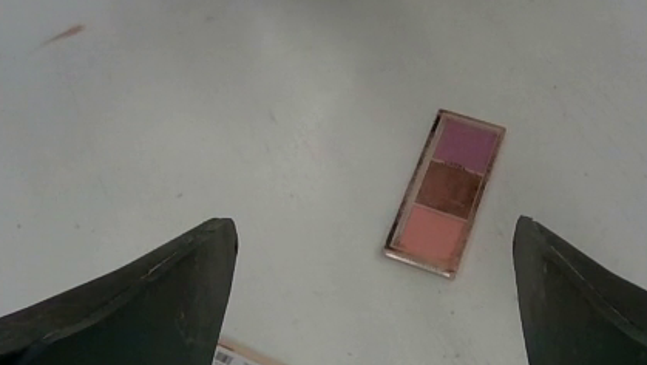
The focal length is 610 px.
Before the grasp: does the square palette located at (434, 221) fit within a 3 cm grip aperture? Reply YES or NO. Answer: NO
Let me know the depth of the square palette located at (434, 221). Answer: The square palette located at (434, 221) has a depth from the camera of 36.8 cm.
